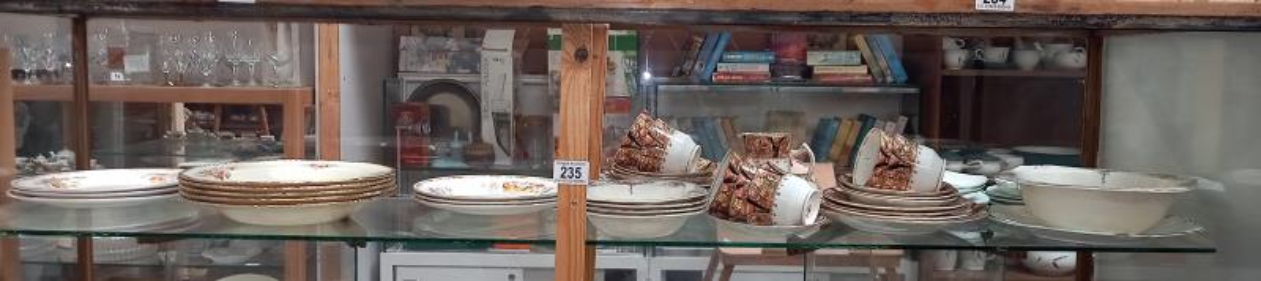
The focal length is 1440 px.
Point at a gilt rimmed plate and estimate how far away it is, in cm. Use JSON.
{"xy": [1088, 236], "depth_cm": 169.7}
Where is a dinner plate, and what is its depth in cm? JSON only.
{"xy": [286, 188], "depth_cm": 167.6}
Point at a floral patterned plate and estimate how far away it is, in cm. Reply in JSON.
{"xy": [286, 172], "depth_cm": 187.8}
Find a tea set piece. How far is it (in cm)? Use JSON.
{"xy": [643, 207], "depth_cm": 169.3}
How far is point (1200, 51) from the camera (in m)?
1.85
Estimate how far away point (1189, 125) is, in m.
1.88
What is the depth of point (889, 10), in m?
1.57
